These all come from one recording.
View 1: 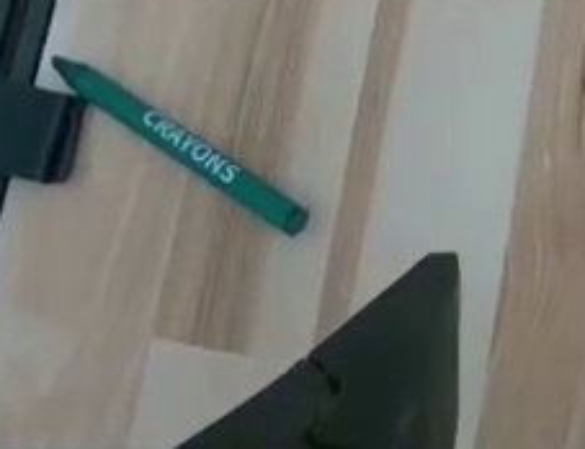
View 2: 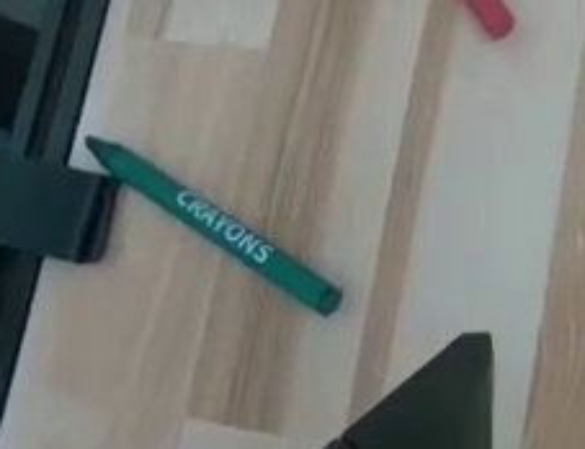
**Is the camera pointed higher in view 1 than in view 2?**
No

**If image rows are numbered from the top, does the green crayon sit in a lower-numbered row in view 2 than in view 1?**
No

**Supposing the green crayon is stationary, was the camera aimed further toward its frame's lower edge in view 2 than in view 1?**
No

